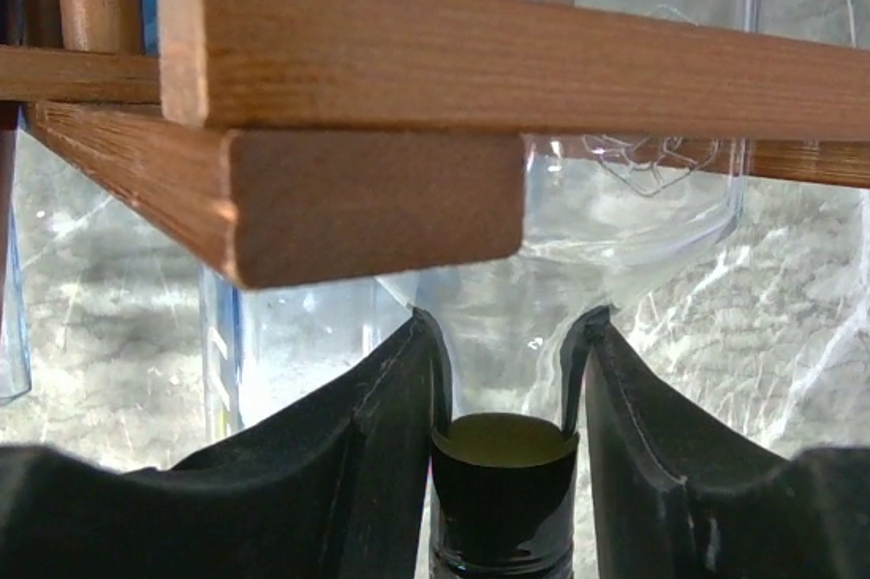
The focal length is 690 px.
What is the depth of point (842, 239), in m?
0.260
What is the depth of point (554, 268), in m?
0.136
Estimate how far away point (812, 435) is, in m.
0.276
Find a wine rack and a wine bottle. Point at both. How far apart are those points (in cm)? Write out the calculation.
Wine rack: at (614, 65), depth ≈ 4.9 cm
Wine bottle: at (502, 488), depth ≈ 11.7 cm
Difference across the image ≈ 5.6 cm
Depth difference = 11.7 - 4.9 = 6.8 cm
Straight-line distance = √(difference across the image² + depth difference²) = √(5.6² + 6.8²) = 8.8 cm
